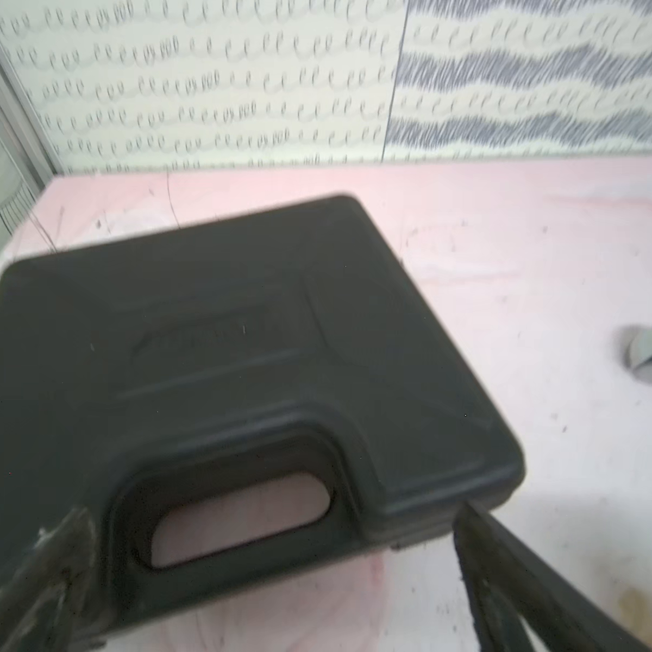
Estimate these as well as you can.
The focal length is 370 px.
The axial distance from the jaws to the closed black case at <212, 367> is 7.6 centimetres.
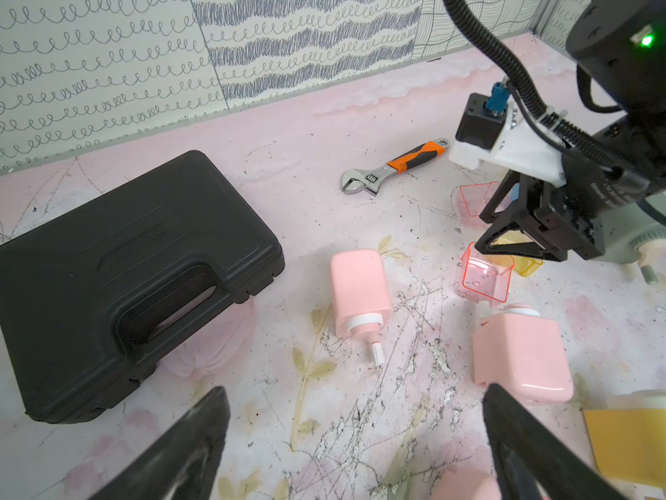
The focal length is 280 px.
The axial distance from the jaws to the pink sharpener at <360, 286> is 15.4 centimetres.
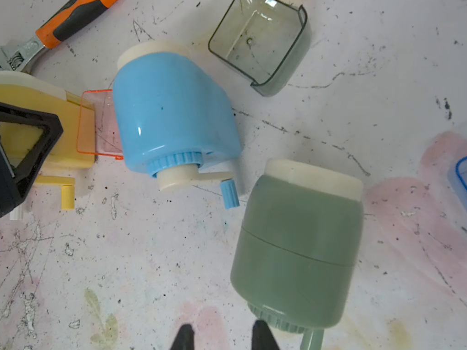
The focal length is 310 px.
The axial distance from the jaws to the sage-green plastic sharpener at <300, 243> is 4.4 centimetres.
